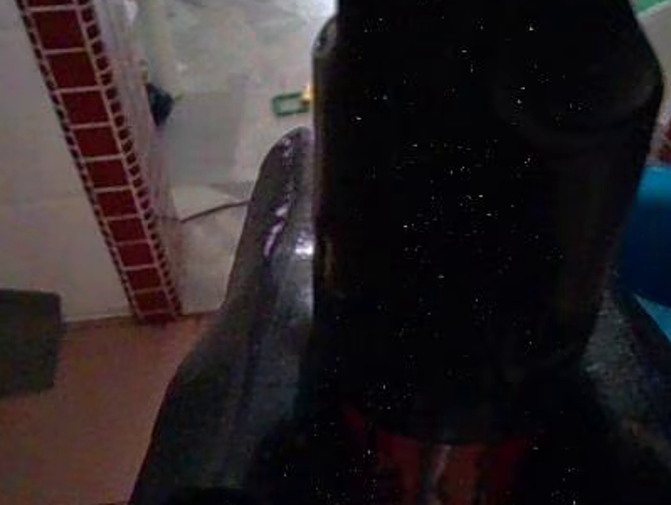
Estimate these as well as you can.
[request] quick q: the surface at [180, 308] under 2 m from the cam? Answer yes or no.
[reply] Yes
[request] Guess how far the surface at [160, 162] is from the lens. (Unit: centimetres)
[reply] Roughly 101.9 cm
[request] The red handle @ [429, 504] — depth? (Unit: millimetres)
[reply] Roughly 71 mm
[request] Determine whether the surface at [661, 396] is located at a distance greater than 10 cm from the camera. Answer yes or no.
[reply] No
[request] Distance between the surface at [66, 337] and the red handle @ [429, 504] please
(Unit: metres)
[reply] Roughly 1.062 m
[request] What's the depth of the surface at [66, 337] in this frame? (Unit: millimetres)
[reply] Roughly 1047 mm
